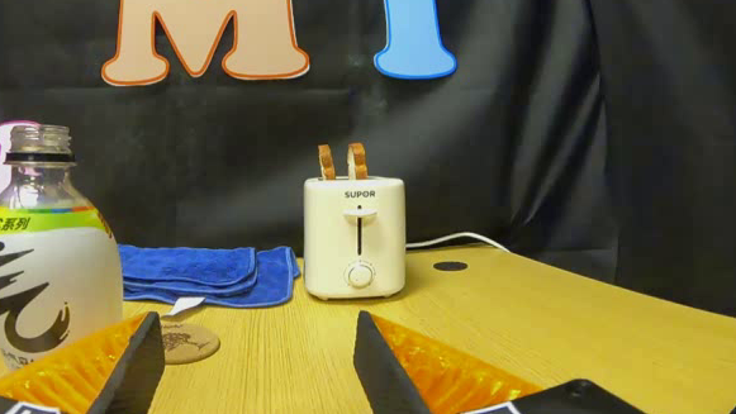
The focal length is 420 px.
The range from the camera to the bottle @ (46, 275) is 11 centimeters.
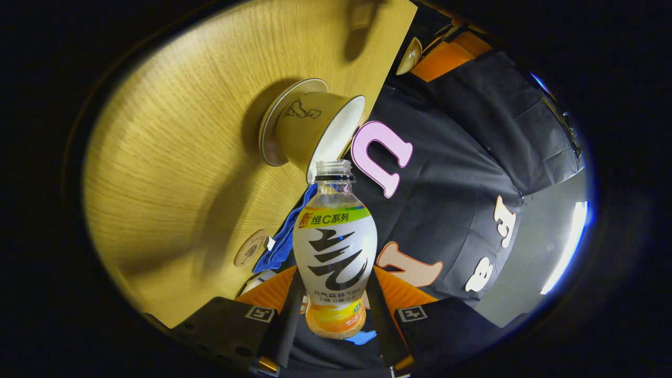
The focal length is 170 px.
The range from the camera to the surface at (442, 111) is 62 centimeters.
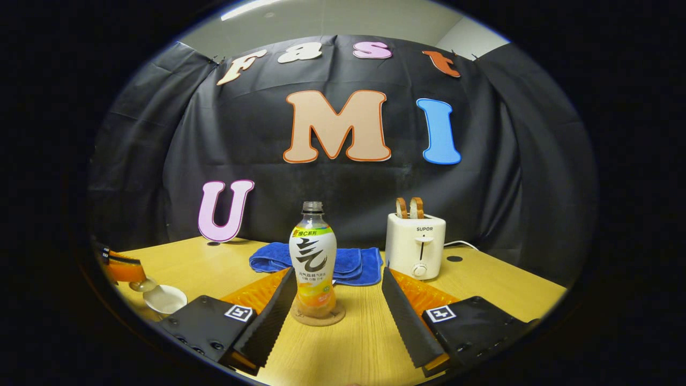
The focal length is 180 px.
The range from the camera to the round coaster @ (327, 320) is 21 centimeters.
